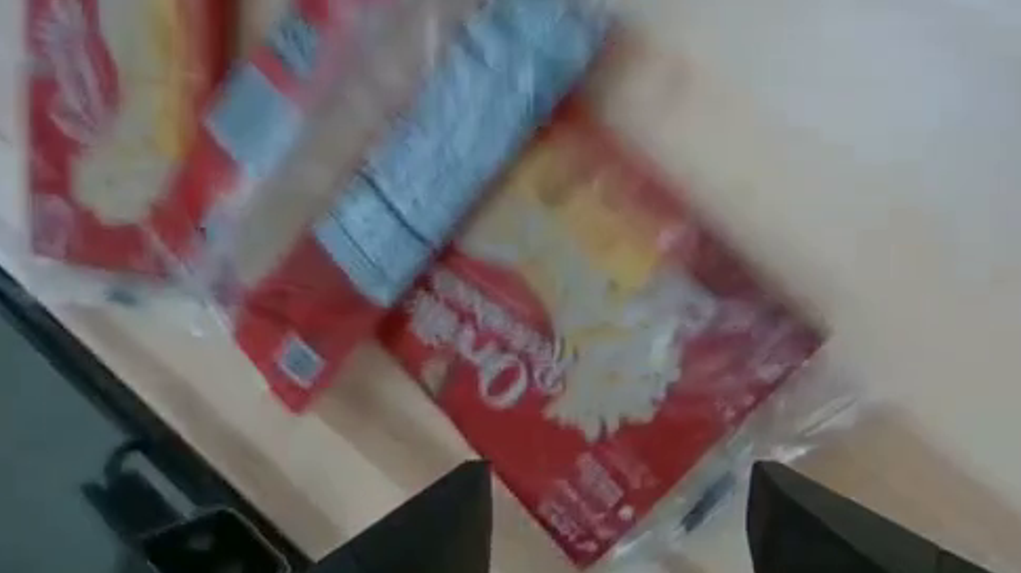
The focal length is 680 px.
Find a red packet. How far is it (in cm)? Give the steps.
Location: (590, 336)
Edge pixels: (469, 221), (705, 457)
Size in the image = √((705 − 469)² + (457 − 221)²) = 334 px
Real size ≈ 10.8 cm
Distance from the camera = focal length × real size / size in the image = 680 × 10.8 / 334 = 22.0 cm
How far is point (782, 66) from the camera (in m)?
0.20
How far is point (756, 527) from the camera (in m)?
0.10
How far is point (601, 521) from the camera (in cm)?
21.8
